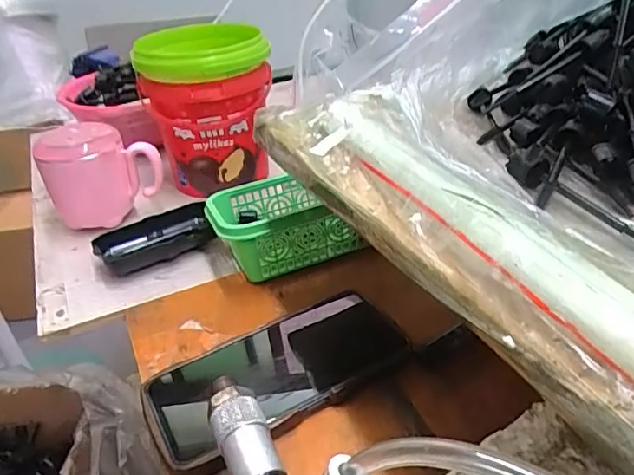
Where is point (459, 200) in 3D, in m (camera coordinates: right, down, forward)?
(0.059, -0.015, 0.219)

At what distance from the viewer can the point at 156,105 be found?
0.508 m

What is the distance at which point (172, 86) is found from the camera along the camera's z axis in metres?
0.490

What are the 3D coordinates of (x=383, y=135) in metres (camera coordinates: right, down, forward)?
(0.036, -0.055, 0.286)

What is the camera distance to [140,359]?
371 mm

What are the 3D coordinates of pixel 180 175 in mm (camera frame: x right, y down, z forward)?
(-144, -66, 558)

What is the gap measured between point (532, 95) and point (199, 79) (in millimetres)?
302

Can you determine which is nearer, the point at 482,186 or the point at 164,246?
the point at 482,186

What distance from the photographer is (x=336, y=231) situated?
0.429m

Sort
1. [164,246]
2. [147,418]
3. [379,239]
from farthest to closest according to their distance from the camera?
[164,246] → [147,418] → [379,239]

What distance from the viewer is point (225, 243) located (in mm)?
485

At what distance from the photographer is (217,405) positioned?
24.2 cm

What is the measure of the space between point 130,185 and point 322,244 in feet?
0.681

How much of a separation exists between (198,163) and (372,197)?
0.321 meters

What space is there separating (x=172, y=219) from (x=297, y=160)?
22.8 centimetres

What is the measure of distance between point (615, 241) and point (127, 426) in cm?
59.5

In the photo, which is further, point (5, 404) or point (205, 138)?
point (5, 404)

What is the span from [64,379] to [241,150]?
1.341 ft

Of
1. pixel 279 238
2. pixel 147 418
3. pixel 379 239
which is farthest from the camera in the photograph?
pixel 279 238

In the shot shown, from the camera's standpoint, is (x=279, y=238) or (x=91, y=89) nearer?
(x=279, y=238)

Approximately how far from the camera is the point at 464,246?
205 mm

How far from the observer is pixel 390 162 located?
0.267 metres

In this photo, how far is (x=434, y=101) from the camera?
0.291 meters
